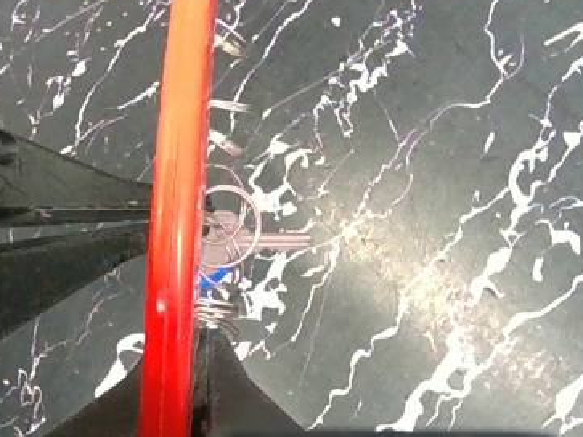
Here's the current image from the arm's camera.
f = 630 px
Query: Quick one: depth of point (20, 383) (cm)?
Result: Roughly 34.5 centimeters.
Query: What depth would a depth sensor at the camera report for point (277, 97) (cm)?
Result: Depth: 35.0 centimeters.
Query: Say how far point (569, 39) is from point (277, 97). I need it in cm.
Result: Roughly 15.0 centimeters in a straight line.
